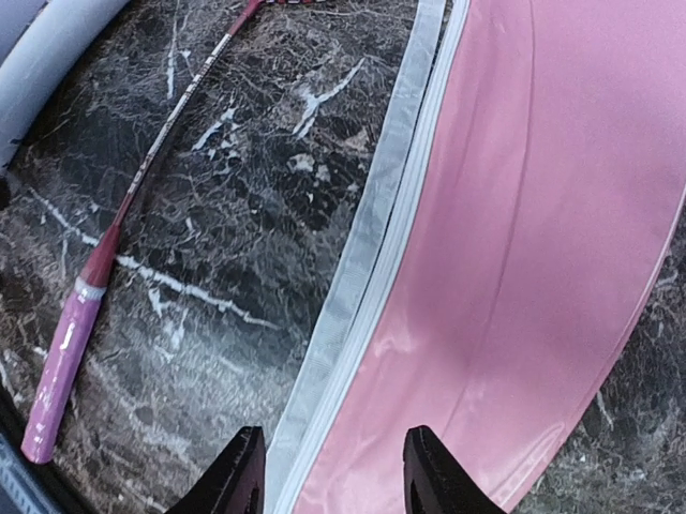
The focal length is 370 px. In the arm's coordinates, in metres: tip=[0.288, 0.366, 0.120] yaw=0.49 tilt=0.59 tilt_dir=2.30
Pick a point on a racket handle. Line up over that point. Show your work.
Racket handle: at (62, 369)
Spot straight below the gripper: (362, 379)
Error right in the image ≈ -0.215 m
Error up in the image ≈ -0.014 m (as if seen from straight overhead; perspective puts the point's pixel above the landing spot)
Image right, in the arm's axes = (cos(yaw), sin(yaw)) = (cos(0.49), sin(0.49)) = (0.882, 0.471)
Image up, in the arm's axes = (-sin(yaw), cos(yaw)) = (-0.471, 0.882)
Move = error right × image right + error up × image up = -0.215 × (0.882, 0.471) + (-0.014) × (-0.471, 0.882) = (-0.183, -0.114) m
Target = tip + move = (0.288, 0.366) + (-0.183, -0.114) = (0.105, 0.252) m
Distance to move = √((-0.183)² + (-0.114)²) = 0.216 m
Already lined up (within 0.02 m)? 0.216 ≥ 0.02, so no
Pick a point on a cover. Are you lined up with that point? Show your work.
Cover: at (536, 236)
Spot straight below the gripper: (362, 379)
Error right in the image ≈ 0.095 m
Error up in the image ≈ 0.073 m
Image right, in the arm's axes = (cos(yaw), sin(yaw)) = (cos(0.49), sin(0.49)) = (0.882, 0.471)
Image up, in the arm's axes = (-sin(yaw), cos(yaw)) = (-0.471, 0.882)
Move = error right × image right + error up × image up = 0.095 × (0.882, 0.471) + 0.073 × (-0.471, 0.882) = (0.049, 0.109) m
Target = tip + move = (0.288, 0.366) + (0.049, 0.109) = (0.337, 0.475) m
Distance to move = √(0.049² + 0.109²) = 0.120 m
Lined up (within 0.02 m)? 0.120 ≥ 0.02, so no
